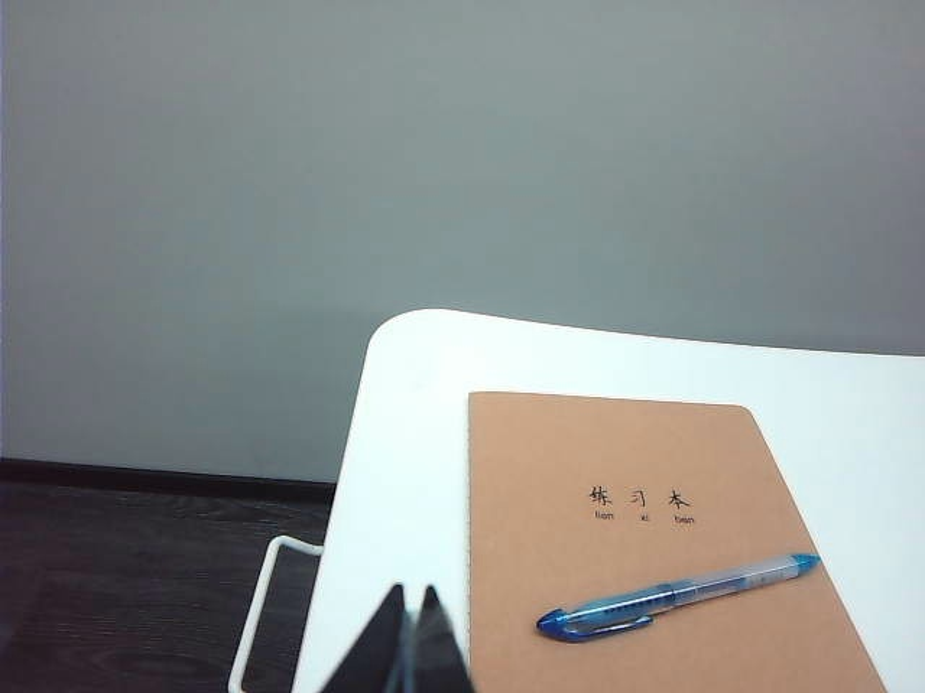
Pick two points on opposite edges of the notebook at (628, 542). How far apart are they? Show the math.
Actual size ≈ 17.9 cm
Edge pixels: (470, 542), (812, 542)
Apparent size = 812 - 470 = 342 px
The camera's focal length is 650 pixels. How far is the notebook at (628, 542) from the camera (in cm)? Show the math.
Depth = focal length * actual size / apparent size = 650 * 17.9 / 342 = 34.0 cm
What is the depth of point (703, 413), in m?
0.416
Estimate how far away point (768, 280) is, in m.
0.854
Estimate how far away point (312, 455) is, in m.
1.115
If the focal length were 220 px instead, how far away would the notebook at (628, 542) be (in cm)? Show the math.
Depth = focal length * actual size / apparent size = 220 * 17.9 / 342 = 11.5 cm
